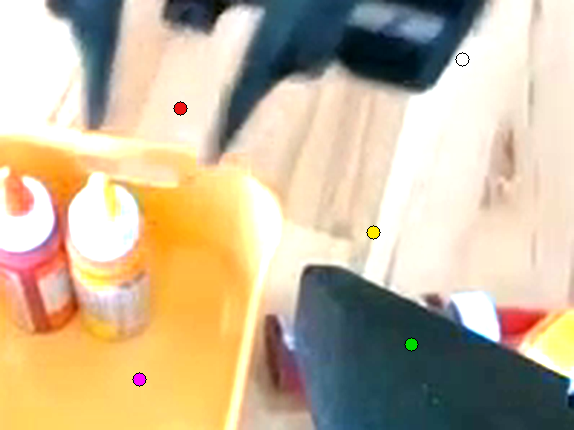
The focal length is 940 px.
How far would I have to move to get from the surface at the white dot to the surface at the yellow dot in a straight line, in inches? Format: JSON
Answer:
{"answer_in": 4.9}
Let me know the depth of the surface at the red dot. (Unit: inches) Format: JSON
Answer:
{"answer_in": 20.5}
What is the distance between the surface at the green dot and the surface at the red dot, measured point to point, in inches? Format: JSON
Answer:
{"answer_in": 17.4}
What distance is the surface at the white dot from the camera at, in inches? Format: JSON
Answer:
{"answer_in": 21.9}
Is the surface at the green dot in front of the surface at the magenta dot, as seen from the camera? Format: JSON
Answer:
{"answer": true}
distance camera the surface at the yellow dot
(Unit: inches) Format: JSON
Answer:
{"answer_in": 19.5}
